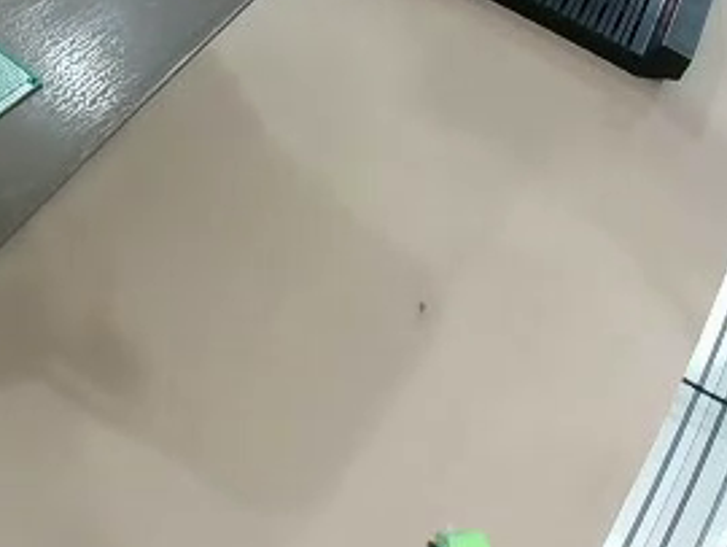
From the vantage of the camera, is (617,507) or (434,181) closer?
(617,507)

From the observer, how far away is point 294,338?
0.63 meters

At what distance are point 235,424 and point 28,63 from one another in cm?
25.7

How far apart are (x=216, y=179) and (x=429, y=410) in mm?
217

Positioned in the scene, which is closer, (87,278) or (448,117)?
(87,278)

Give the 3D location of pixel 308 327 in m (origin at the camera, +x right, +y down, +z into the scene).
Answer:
(-0.036, 0.035, 0.637)

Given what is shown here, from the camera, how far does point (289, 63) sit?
2.391 ft

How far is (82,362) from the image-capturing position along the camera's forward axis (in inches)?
23.53

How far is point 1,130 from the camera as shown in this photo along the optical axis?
0.45 m

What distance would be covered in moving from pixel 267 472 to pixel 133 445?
0.278 feet

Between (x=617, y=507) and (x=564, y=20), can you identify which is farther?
(x=564, y=20)

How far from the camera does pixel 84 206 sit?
647mm

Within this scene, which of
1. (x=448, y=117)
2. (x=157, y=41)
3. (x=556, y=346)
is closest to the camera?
(x=157, y=41)

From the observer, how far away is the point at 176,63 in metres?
0.48

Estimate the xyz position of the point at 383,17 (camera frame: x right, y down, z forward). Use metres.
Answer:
(0.020, -0.204, 0.764)

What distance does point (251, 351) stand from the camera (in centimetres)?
62.2

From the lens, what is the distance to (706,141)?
771 mm

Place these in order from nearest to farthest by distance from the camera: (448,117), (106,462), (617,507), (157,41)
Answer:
(157,41), (106,462), (617,507), (448,117)

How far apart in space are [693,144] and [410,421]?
345 mm

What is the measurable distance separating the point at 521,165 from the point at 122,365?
1.080ft

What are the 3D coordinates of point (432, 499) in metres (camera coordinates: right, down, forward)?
(0.046, 0.141, 0.602)

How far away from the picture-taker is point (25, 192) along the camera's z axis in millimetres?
437

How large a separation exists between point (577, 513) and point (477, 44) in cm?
37.3
